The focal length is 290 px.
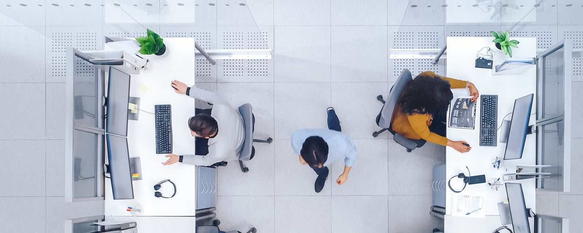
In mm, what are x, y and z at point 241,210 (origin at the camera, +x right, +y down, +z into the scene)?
(-536, 1013, 3084)

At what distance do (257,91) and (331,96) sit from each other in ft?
2.61

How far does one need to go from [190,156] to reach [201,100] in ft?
3.02

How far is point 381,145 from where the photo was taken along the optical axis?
10.1 ft

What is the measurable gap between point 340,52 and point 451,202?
1776mm

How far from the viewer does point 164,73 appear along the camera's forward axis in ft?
8.17

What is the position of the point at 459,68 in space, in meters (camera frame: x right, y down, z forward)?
(1.45, -0.41, 2.47)

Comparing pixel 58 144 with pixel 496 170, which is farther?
pixel 58 144

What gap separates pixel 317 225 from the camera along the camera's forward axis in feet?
10.0

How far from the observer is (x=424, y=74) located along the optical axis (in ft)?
7.14

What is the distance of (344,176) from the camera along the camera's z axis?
2467 millimetres

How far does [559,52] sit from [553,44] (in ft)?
2.57

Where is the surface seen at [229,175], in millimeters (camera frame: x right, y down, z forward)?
(-671, 630, 3088)

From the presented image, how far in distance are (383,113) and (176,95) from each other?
5.68 ft

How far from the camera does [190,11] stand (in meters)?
2.87

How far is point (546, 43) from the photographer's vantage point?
279 centimetres

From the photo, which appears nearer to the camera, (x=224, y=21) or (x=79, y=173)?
(x=79, y=173)

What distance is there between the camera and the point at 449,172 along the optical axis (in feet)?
7.86

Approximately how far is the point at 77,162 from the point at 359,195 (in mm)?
2536

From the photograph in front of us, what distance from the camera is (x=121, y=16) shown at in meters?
2.92

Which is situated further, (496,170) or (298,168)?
(298,168)
